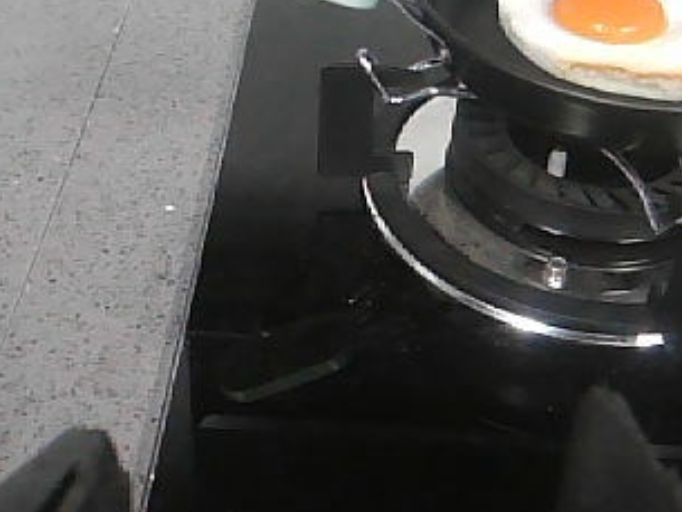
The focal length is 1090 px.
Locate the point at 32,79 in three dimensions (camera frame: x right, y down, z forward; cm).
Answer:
(-13.7, -7.9, 49.4)

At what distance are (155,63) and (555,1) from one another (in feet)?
0.632

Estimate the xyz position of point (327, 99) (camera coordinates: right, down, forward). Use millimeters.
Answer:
(-5, -57, 399)

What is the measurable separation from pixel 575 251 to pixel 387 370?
0.084 meters

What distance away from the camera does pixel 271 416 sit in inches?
13.95

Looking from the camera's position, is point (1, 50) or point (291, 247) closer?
point (291, 247)

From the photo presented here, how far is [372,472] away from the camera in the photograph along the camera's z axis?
13.38 inches

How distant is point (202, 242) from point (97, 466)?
0.314 metres

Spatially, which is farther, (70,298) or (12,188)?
(12,188)

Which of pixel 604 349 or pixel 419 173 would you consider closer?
pixel 604 349

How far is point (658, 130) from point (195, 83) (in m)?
0.229

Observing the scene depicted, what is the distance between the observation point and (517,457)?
0.346m

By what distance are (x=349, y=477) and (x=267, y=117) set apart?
0.192 meters

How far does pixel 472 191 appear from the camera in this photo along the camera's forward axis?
0.412m

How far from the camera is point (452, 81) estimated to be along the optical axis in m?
0.397

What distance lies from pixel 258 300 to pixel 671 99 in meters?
0.162

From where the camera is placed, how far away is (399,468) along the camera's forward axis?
13.45 inches

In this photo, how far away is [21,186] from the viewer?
1.440ft

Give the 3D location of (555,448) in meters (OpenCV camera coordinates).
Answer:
(0.069, 0.062, 0.349)

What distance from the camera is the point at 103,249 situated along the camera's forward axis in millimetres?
414

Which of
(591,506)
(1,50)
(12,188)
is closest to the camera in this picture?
(591,506)

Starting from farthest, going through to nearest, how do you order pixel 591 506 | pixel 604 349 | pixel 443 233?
pixel 443 233
pixel 604 349
pixel 591 506

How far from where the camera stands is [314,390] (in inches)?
14.32
